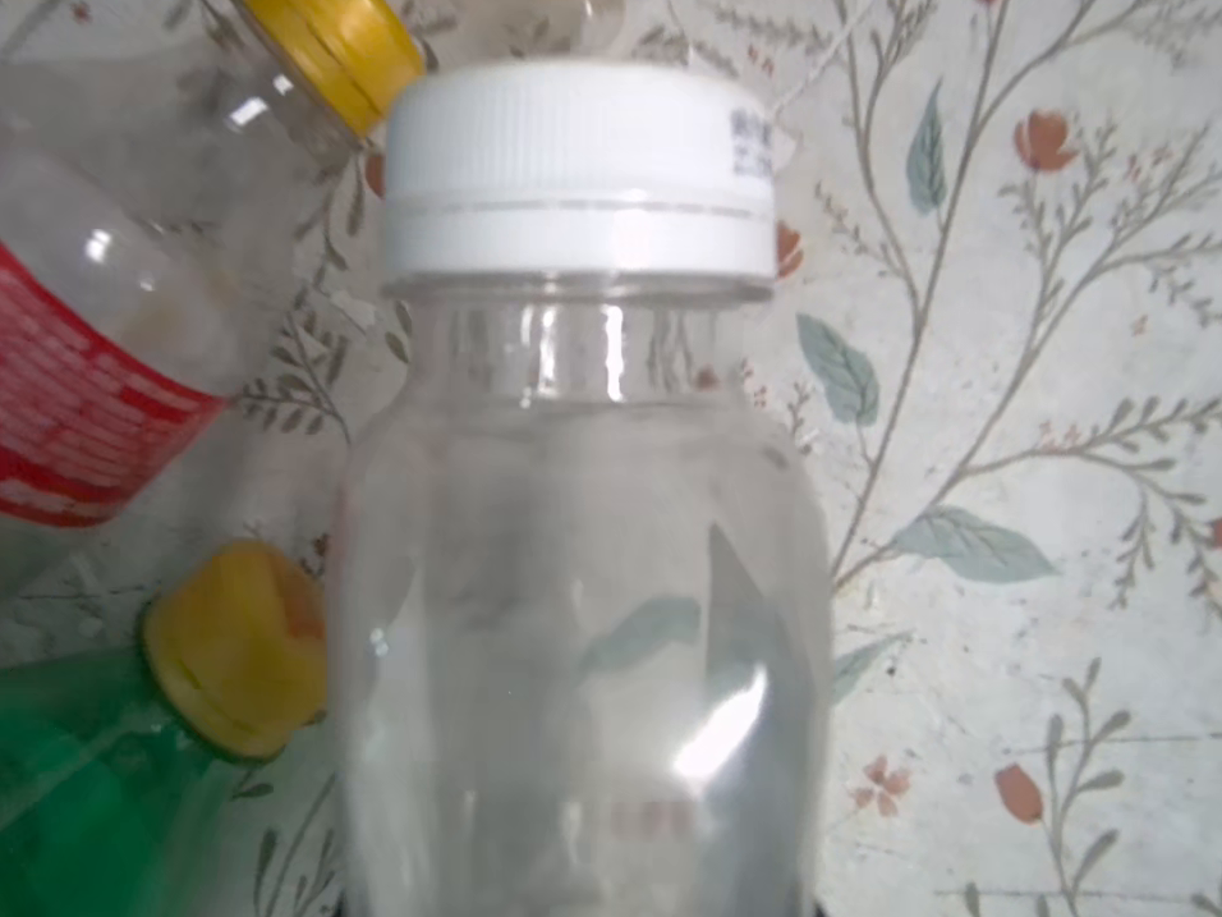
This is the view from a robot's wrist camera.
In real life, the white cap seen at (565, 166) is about 3 centimetres long.
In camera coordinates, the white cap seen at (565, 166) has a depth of 7 centimetres.
